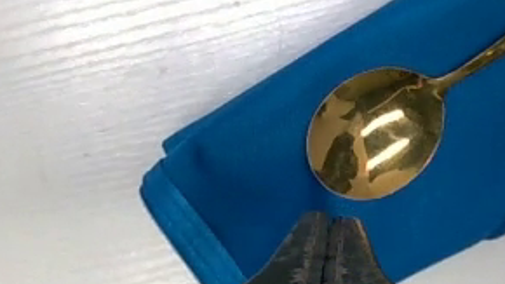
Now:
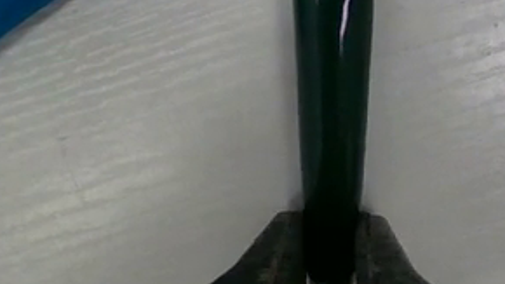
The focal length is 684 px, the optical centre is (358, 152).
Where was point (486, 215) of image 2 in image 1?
out of view
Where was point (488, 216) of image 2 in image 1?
out of view
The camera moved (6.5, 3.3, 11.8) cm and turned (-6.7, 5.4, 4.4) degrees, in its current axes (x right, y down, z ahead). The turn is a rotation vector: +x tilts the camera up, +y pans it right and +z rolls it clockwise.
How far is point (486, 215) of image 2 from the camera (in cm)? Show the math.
Match in image 1: out of view, so can't triangulate
Depth ≈ 15.2 cm
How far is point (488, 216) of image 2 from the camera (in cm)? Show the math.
Match in image 1: out of view, so can't triangulate
Depth ≈ 15.3 cm
